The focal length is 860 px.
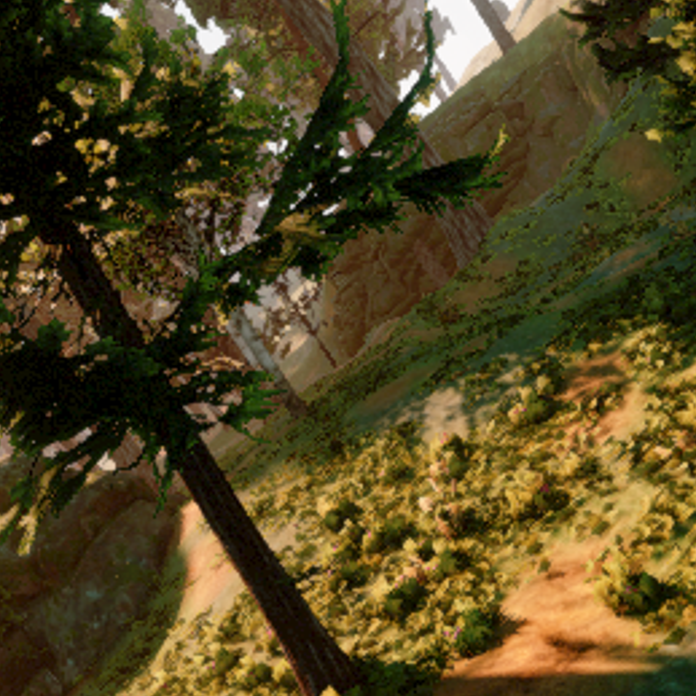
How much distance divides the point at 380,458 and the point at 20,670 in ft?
30.2

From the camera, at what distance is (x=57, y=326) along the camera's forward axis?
216 inches

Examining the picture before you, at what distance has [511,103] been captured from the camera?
1667 inches

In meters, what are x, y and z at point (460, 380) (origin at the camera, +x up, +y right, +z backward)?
(-0.70, 2.15, -16.54)

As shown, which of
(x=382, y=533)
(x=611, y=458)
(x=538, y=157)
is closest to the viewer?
(x=611, y=458)

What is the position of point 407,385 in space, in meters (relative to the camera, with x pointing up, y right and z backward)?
(-0.88, 1.23, -18.15)

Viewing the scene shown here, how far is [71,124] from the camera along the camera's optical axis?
24.8ft

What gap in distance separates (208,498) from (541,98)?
3719cm

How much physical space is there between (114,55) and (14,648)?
585 inches

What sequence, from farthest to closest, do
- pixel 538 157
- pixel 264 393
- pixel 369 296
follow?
1. pixel 369 296
2. pixel 538 157
3. pixel 264 393

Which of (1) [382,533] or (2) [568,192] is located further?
(2) [568,192]

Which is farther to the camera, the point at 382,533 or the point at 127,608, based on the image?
the point at 127,608

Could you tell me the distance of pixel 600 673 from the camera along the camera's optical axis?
24.1 feet

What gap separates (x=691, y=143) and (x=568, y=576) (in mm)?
20457

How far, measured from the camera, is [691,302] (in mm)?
13442

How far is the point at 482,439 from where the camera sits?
1431 centimetres

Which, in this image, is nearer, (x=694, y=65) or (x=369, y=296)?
(x=694, y=65)

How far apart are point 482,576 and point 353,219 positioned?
4.60 m

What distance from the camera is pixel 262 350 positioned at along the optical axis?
70.9 ft

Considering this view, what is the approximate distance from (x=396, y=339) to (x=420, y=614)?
15340 mm

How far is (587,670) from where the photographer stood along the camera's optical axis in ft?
24.6

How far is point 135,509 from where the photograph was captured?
20319 mm

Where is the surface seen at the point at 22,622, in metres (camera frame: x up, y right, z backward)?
(-5.95, -7.00, -17.80)
